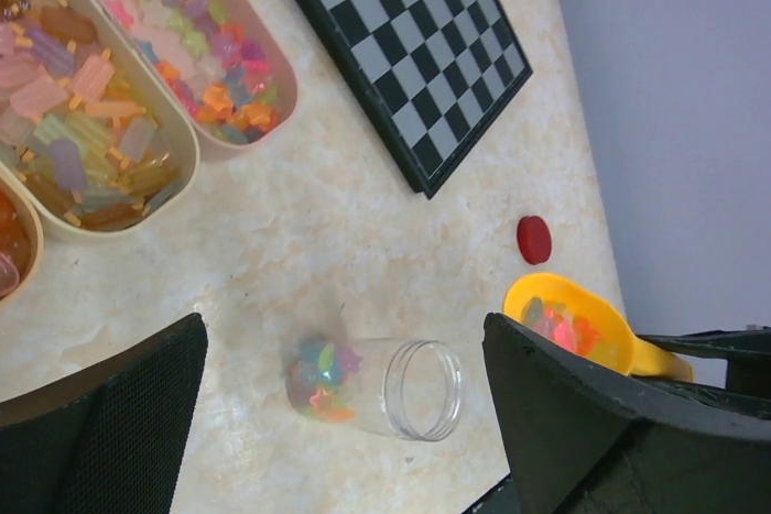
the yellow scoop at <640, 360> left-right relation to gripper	right
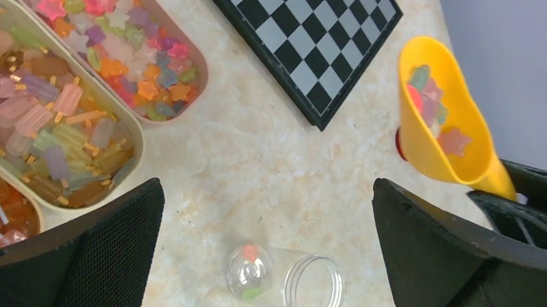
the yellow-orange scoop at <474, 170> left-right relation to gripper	right
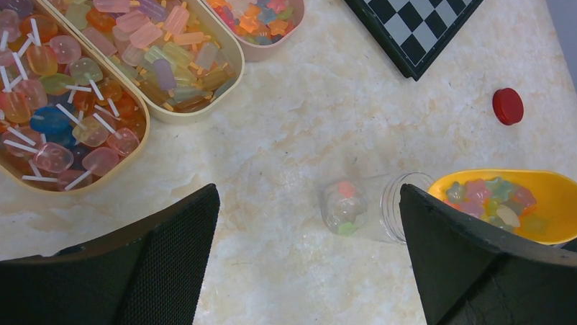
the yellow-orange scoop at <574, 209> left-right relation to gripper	right
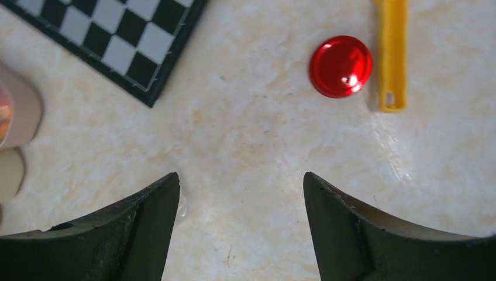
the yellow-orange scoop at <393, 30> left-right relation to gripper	right
